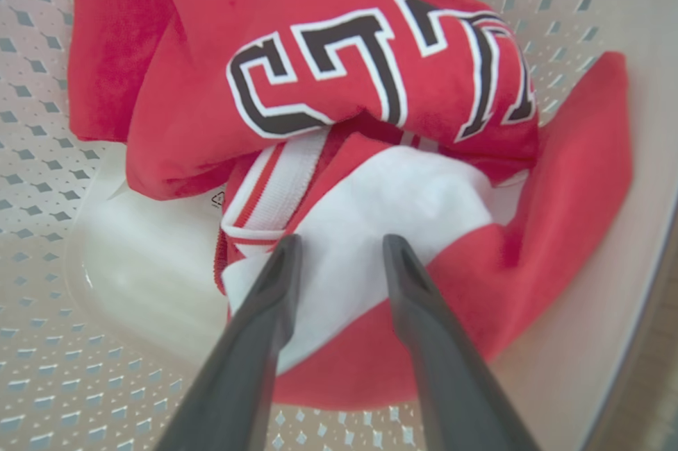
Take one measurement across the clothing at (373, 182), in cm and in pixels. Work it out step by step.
True size ≈ 18.2 cm
Endpoints: (128, 182), (629, 182)
Apparent size = 629 - 128 = 501 px
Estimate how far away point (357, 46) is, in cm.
9.6
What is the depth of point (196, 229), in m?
0.19
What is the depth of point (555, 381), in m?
0.09
